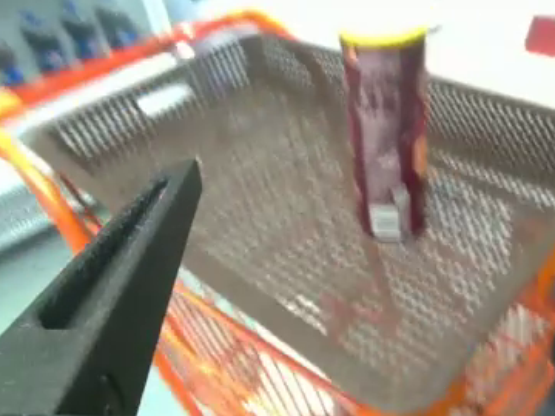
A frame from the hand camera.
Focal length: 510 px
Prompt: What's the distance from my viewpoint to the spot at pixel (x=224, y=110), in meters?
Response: About 0.743 m.

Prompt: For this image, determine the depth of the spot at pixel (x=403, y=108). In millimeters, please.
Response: About 394 mm.

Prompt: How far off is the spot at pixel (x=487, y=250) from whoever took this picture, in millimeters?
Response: About 467 mm.

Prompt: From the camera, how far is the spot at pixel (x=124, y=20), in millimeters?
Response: About 1682 mm.

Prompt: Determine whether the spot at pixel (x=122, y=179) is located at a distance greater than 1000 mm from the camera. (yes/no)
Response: No.

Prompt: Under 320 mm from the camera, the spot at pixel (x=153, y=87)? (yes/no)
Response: No.

